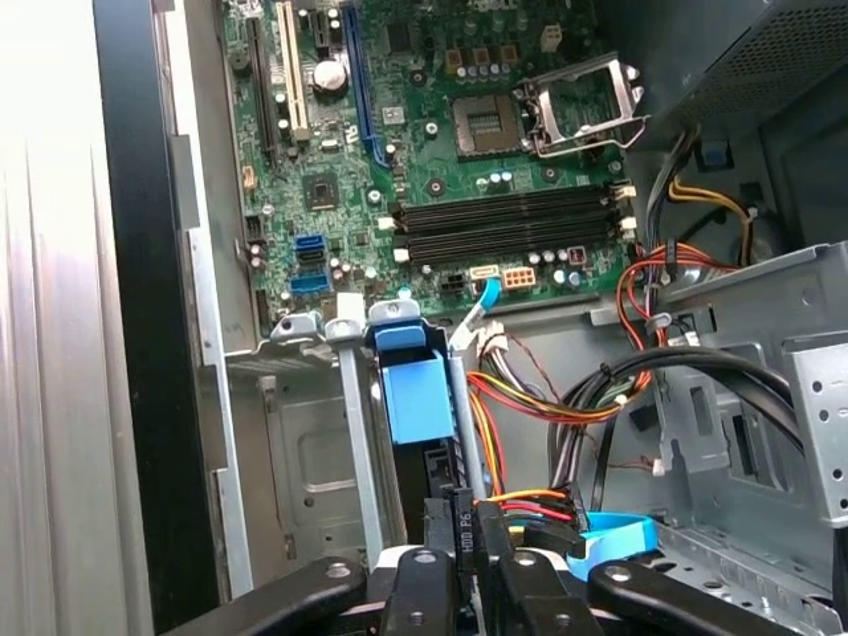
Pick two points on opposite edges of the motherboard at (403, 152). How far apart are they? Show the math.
Physical size ≈ 25.0 cm
Edges: (241, 166), (638, 132)
Apparent size = sqrt((638 - 241)^2 + (166 - 132)^2) = 398 px
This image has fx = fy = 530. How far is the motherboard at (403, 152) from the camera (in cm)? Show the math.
Depth = focal length * physical size / apparent size = 530 * 25.0 / 398 = 33.3 cm
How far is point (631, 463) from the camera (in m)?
0.34
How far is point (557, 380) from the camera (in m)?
0.34
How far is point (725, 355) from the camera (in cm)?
24.2
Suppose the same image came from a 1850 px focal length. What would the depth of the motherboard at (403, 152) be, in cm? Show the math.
Depth = focal length * physical size / apparent size = 1850 * 25.0 / 398 = 116.2 cm
